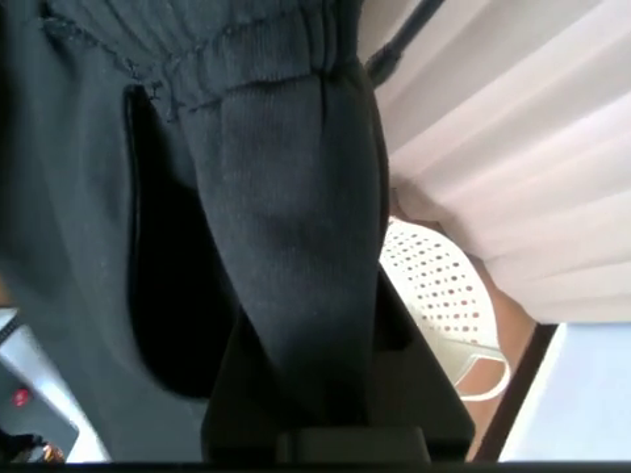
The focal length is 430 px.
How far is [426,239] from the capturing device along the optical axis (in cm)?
119.9

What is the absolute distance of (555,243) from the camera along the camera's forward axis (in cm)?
124.4

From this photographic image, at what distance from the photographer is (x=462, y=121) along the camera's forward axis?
108.5 cm

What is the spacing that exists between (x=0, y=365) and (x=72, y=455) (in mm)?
216

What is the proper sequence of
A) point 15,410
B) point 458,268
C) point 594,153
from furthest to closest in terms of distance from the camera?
point 458,268 > point 594,153 > point 15,410

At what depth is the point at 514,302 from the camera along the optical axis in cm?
163.2

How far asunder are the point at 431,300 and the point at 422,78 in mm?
648

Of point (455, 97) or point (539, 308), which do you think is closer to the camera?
point (455, 97)

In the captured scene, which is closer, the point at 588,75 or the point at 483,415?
the point at 588,75

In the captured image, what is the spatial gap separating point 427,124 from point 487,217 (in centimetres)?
36.3

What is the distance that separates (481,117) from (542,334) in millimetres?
906

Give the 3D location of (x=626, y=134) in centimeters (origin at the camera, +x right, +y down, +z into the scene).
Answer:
(60.2, -19.8, 87.8)

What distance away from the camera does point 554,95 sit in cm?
89.6

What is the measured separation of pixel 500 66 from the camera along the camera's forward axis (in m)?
0.910

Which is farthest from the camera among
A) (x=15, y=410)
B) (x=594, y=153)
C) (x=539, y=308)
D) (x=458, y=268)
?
(x=539, y=308)

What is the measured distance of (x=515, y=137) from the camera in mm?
1031

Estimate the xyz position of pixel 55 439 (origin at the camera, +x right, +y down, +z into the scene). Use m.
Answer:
(-0.487, 0.382, 0.753)

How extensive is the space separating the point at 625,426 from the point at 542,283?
1.483 feet

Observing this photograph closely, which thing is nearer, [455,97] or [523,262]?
[455,97]

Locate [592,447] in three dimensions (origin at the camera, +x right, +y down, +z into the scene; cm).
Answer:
(69.1, 53.0, 112.4)

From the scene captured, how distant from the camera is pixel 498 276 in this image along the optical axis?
1554mm

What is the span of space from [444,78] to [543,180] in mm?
351

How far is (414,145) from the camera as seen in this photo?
1.250 m
